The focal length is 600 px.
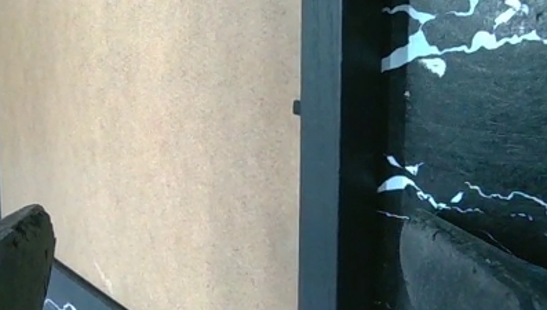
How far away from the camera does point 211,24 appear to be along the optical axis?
0.654 ft

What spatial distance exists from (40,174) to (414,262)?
0.269 m

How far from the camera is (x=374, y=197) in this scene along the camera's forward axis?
160 mm

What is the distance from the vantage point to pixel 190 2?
20.7cm

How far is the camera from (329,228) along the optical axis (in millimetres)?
159

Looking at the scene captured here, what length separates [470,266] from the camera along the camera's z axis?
0.112 meters

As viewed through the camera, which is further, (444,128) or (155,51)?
(155,51)

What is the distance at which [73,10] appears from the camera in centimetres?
28.3

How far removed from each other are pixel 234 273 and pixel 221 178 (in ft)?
0.110

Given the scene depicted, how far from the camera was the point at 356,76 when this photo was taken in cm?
15.2

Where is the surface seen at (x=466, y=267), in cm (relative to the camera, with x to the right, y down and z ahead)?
(3.6, 2.1, 11.4)

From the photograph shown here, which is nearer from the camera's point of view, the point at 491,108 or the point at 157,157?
the point at 491,108

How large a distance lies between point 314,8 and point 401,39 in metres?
0.023

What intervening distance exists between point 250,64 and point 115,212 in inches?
4.96

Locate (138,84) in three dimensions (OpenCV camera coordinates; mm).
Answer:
(-56, -29, 244)

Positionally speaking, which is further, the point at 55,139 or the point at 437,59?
the point at 55,139

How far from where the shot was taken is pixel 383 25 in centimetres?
15.4

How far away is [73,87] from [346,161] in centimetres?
18.8

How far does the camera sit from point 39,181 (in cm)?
35.2

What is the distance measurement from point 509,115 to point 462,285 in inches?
1.56

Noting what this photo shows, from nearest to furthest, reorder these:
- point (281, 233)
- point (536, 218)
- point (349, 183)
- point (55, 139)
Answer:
point (536, 218) → point (349, 183) → point (281, 233) → point (55, 139)

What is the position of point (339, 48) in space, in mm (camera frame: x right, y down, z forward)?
(16, -26, 149)

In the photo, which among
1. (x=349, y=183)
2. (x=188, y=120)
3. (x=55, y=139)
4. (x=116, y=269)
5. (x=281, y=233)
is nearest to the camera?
(x=349, y=183)
